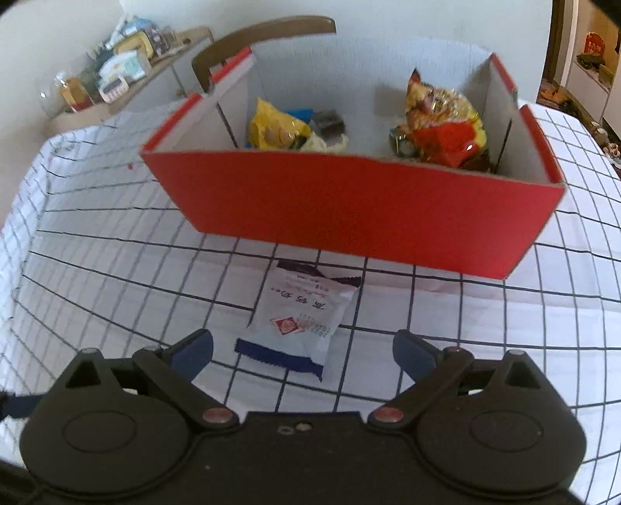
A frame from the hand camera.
Which object has the greater depth, the surface at x=529, y=197 or the surface at x=338, y=374? Reply in plain English. Looking at the surface at x=529, y=197 and the surface at x=338, y=374, the one further back is the surface at x=338, y=374.
The surface at x=115, y=272 and the surface at x=546, y=324: which one is nearer to the camera? Reply in plain English. Comparing the surface at x=115, y=272 and the surface at x=546, y=324, the smaller distance from the camera belongs to the surface at x=546, y=324.
Guess how far the surface at x=384, y=354 is from the lens. (in centimeters) Reply in plain English. From the lens, the surface at x=384, y=354 is about 18.4 centimetres away.
